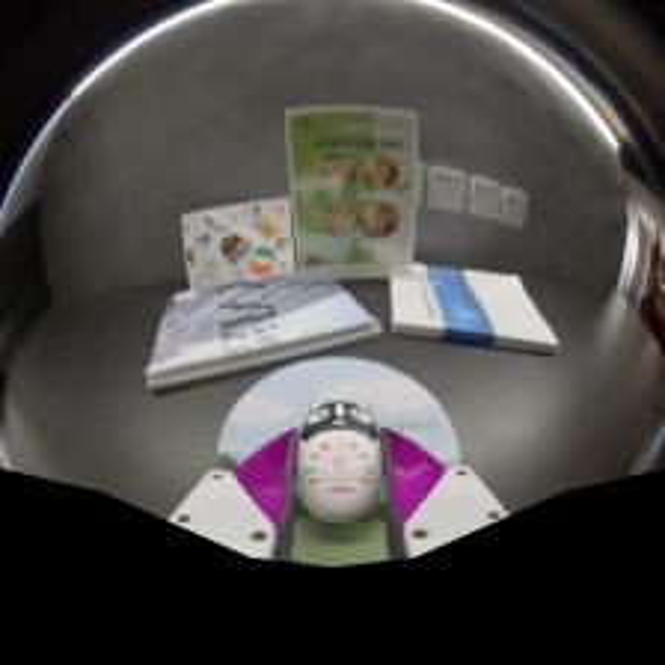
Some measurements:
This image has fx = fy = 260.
**Question:** Where along the depth axis is the spot at 381,170, counting from the camera?
(1) 310 cm
(2) 74 cm
(3) 36 cm
(4) 151 cm
**Answer:** (3)

**Question:** Where along the depth axis is the spot at 342,437, counting from the camera?
(1) 24 cm
(2) 4 cm
(3) 7 cm
(4) 13 cm
**Answer:** (4)

**Question:** Where along the depth axis is the spot at 500,161, counting from the camera?
(1) 40 cm
(2) 21 cm
**Answer:** (1)

**Question:** Where along the depth axis is the spot at 360,292, counting from the camera?
(1) 45 cm
(2) 23 cm
**Answer:** (1)

**Question:** Where along the depth axis is the spot at 322,497, counting from the camera?
(1) 21 cm
(2) 11 cm
**Answer:** (2)

**Question:** Where along the depth axis is the spot at 316,541, counting from the camera?
(1) 27 cm
(2) 14 cm
**Answer:** (2)

